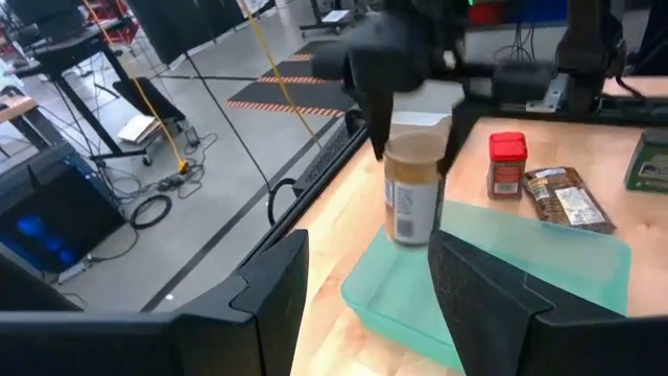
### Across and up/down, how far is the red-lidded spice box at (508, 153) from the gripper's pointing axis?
The gripper should go 22.5cm right and 5.3cm down.

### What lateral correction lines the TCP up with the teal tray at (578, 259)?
26.6cm right or so.

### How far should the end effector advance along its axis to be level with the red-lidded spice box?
About 35.8cm, forward only.

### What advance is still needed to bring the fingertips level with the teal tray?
23.8cm forward.

